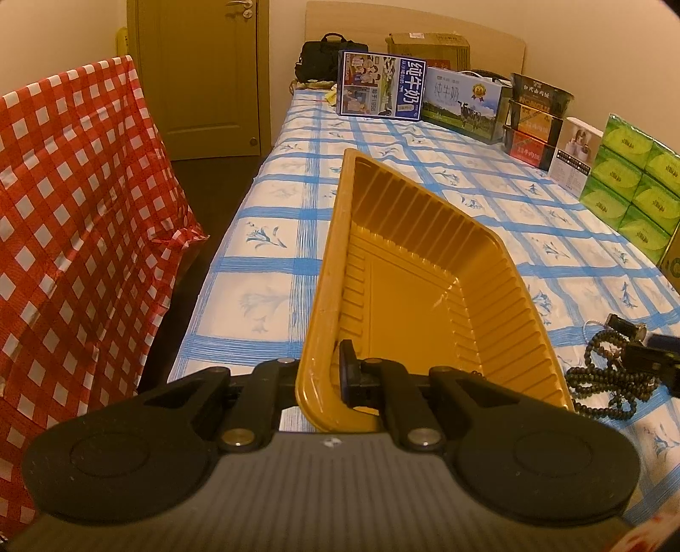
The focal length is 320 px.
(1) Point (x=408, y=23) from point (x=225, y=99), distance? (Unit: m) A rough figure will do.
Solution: Somewhere around 1.17 meters.
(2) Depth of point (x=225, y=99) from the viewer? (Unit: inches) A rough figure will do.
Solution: Roughly 65 inches from the viewpoint.
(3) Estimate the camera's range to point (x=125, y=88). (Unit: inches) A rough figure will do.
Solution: Roughly 20 inches from the viewpoint.
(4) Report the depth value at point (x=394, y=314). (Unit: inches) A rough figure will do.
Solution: The camera is 10 inches from point (x=394, y=314).
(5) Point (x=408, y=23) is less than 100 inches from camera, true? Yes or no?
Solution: yes
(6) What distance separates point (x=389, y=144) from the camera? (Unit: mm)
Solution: It's about 720 millimeters away.
